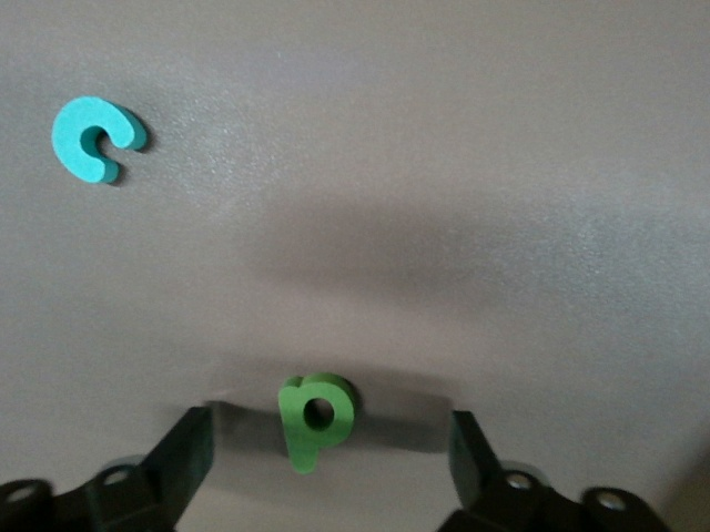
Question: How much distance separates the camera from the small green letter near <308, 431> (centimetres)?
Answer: That's 14.4 cm.

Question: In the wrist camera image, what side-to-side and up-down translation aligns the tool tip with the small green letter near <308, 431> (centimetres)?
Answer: Move 0.6 cm to the left and 1.0 cm up to align with the small green letter near <308, 431>.

